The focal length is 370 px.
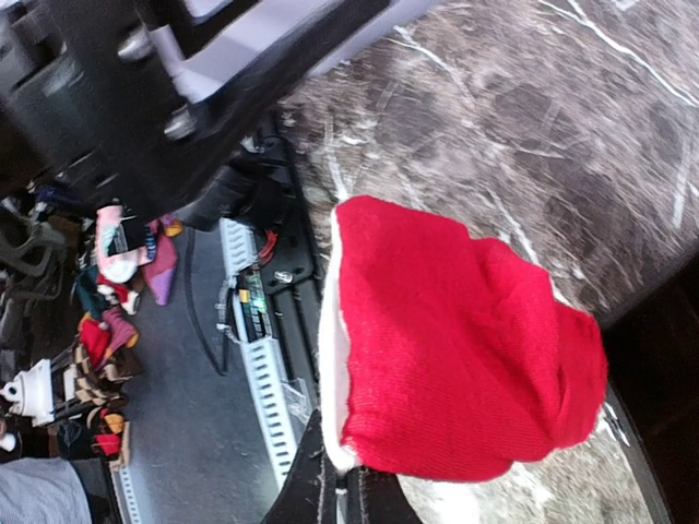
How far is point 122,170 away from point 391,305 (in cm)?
7.1

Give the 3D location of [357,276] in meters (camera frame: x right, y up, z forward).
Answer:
(0.004, -0.004, 0.090)

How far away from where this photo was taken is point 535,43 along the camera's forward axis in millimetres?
318

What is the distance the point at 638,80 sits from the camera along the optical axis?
0.255 meters

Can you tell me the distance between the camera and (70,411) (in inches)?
23.46

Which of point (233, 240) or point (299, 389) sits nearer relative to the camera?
point (299, 389)

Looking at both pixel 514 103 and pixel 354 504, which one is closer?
pixel 354 504

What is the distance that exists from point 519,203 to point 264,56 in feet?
0.929

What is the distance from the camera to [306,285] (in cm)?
39.3

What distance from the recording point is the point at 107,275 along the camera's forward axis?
1.649ft

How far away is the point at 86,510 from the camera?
638 mm

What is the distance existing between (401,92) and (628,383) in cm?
36.5

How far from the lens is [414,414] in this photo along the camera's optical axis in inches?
3.03

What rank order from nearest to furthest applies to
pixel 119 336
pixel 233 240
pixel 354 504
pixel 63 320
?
pixel 354 504 → pixel 233 240 → pixel 119 336 → pixel 63 320

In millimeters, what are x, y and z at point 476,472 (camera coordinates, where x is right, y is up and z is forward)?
(36, -56, 84)

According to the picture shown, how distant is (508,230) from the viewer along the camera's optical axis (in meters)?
0.302

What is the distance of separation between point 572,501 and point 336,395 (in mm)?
287

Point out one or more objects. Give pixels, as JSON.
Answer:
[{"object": "fabric", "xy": [453, 349]}]
